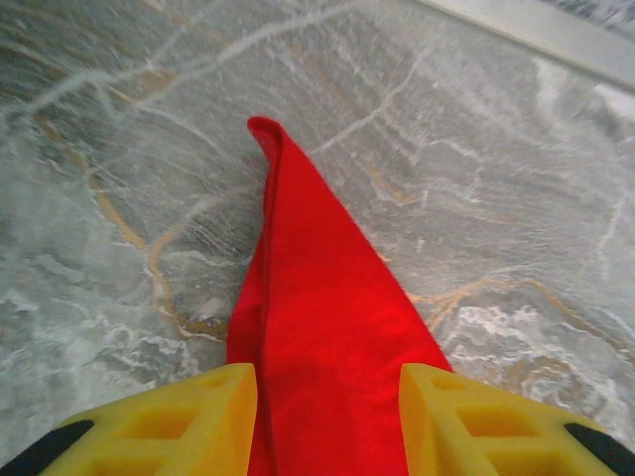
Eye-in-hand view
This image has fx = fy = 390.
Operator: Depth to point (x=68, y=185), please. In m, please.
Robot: 0.112
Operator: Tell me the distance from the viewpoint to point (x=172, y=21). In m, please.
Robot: 0.119
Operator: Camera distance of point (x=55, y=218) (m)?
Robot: 0.111
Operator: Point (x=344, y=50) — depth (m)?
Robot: 0.131
